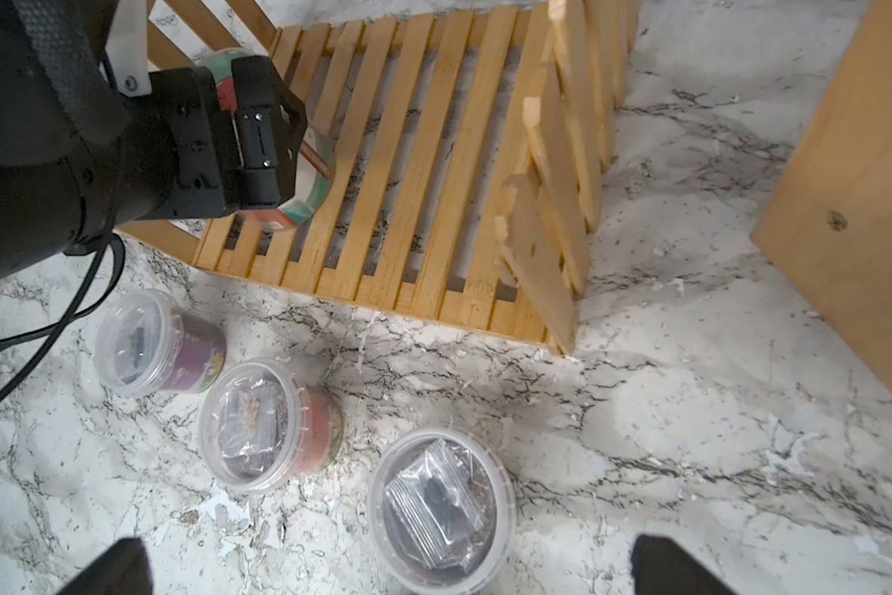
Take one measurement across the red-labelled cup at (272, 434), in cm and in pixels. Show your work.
Real size ~ 6.7 cm
Edges: (245, 361), (288, 477)
Size in the image = sqrt((288 - 245)**2 + (477 - 361)**2) = 124 px
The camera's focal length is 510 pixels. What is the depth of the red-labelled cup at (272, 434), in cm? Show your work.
Depth = focal length * real size / size in the image = 510 * 6.7 / 124 = 27.6 cm
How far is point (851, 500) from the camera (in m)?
0.223
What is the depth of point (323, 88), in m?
0.407
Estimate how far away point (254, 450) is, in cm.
28.7
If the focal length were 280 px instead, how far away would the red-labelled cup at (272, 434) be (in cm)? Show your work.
Depth = focal length * real size / size in the image = 280 * 6.7 / 124 = 15.1 cm
